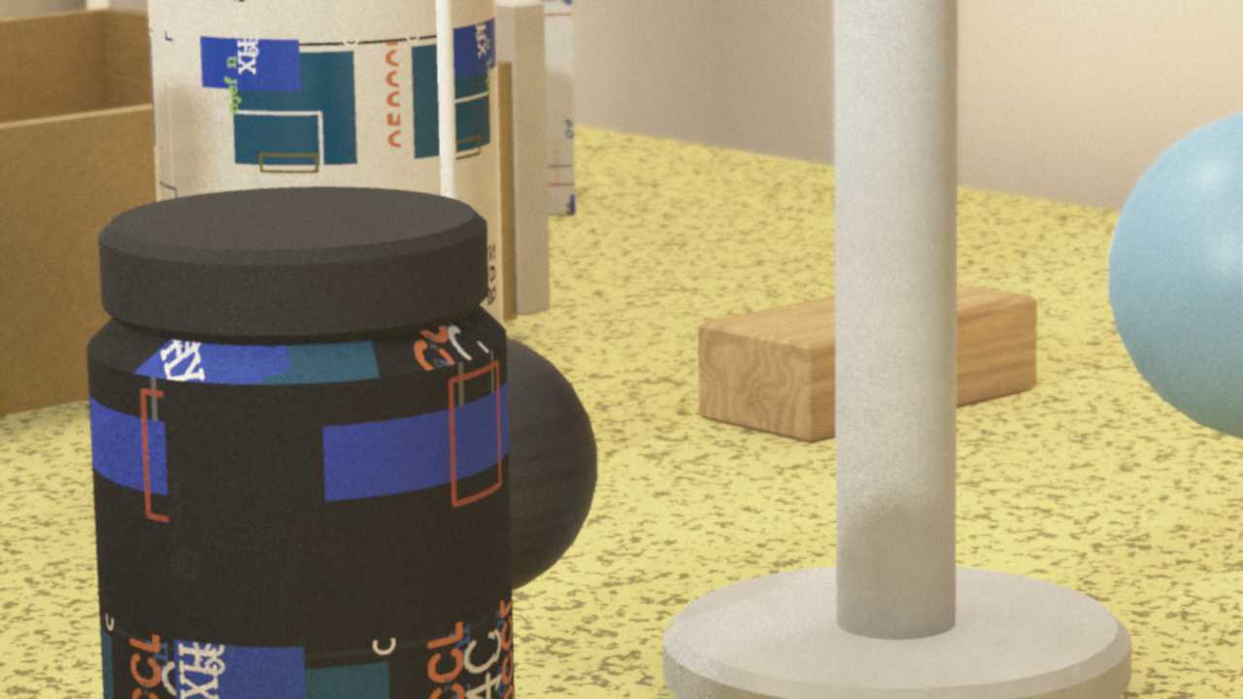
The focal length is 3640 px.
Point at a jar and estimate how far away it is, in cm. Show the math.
Location: (301, 449)
Opposite edges: (92, 449), (508, 440)
Span in pixels = √((508 - 92)² + (449 - 440)²) = 416 px
Physical span ≈ 6.6 cm
Distance from the camera = focal length × physical span / span in pixels = 3640 × 6.6 / 416 = 57.8 cm
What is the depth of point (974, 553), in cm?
89.6
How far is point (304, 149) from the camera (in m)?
0.891
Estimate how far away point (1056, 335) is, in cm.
114.7
